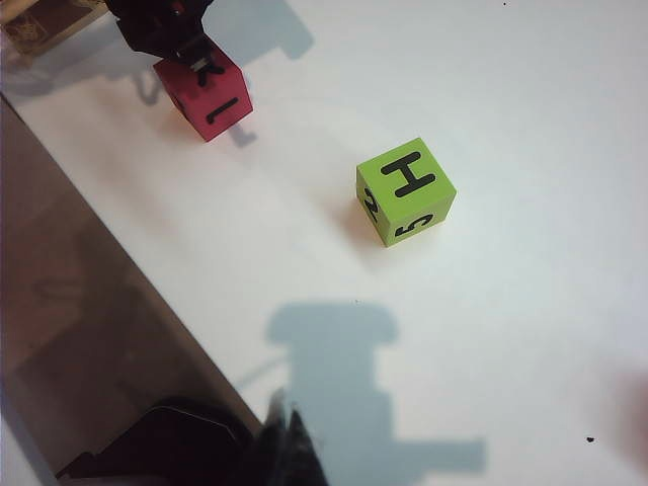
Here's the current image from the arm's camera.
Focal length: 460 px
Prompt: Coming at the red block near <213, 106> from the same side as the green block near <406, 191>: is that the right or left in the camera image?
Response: right

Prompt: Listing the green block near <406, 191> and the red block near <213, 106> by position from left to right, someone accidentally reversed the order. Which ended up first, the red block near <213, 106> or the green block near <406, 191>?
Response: the green block

